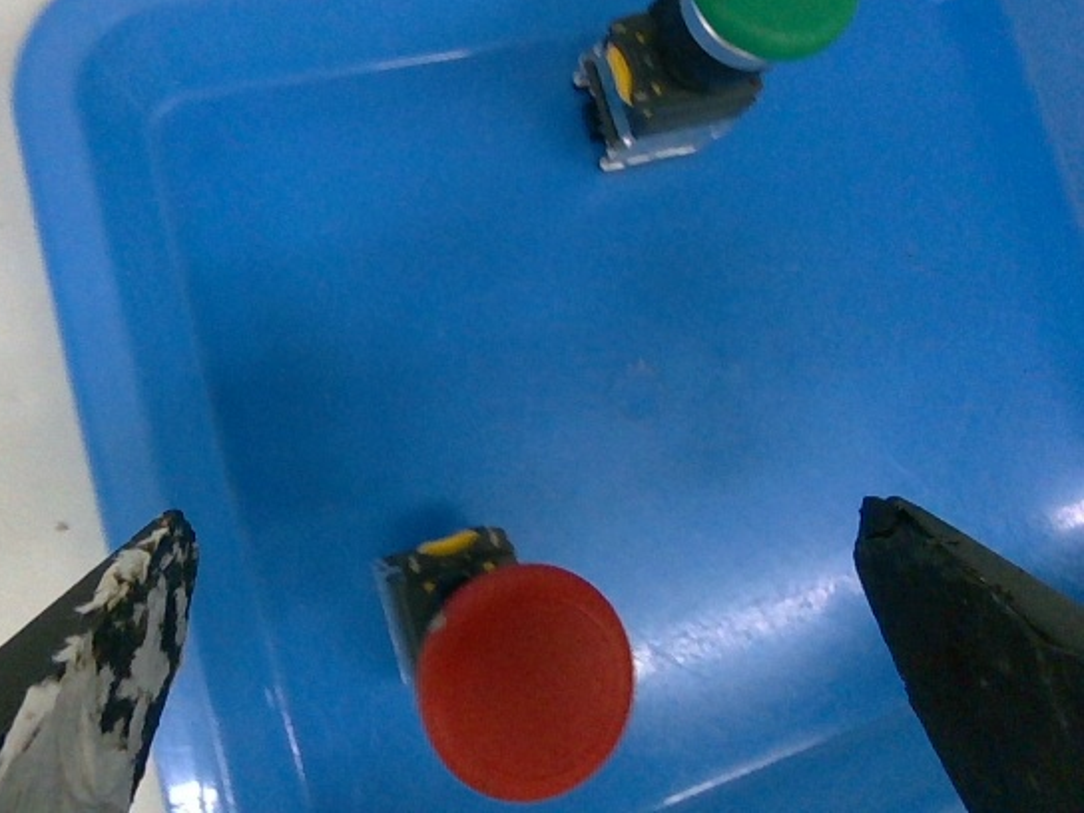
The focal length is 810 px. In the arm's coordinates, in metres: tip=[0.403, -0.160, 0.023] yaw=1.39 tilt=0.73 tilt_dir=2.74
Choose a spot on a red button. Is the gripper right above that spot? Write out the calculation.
Red button: at (525, 678)
Going straight down, the gripper lands at: (420, 516)
Offset right in the image ≈ 0.009 m
Offset up in the image ≈ -0.026 m
Image right, in the arm's axes = (cos(yaw), sin(yaw)) = (cos(1.39), sin(1.39)) = (0.180, 0.984)
Image up, in the arm's axes = (-sin(yaw), cos(yaw)) = (-0.984, 0.180)
Move = offset right × image right + offset up × image up = 0.009 × (0.180, 0.984) + (-0.026) × (-0.984, 0.180) = (0.027, 0.004) m
Target = tip + move = (0.403, -0.160) + (0.027, 0.004) = (0.430, -0.156) m
Distance to move = √(0.027² + 0.004²) = 0.027 m
Lined up (within 0.02 m)? 0.027 ≥ 0.02, so no
